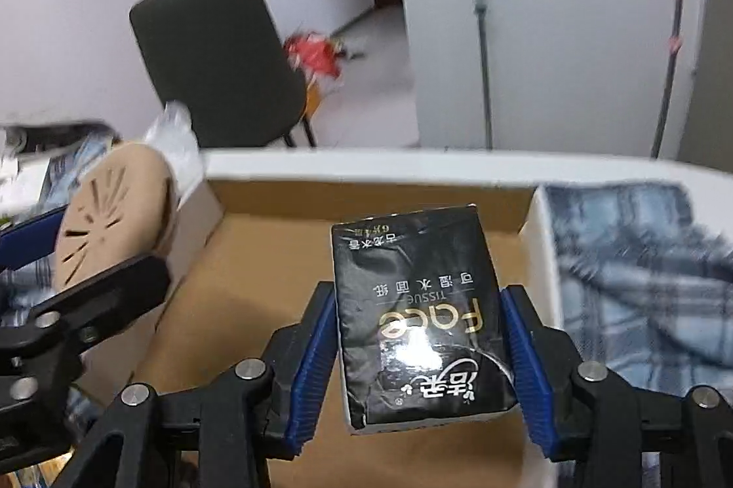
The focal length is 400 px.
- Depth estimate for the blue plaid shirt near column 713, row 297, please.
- 17.0 centimeters
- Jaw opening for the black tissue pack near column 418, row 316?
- 4.5 centimeters
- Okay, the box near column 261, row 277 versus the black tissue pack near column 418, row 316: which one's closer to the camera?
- the black tissue pack
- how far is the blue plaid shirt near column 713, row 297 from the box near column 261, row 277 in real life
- 27.5 centimeters
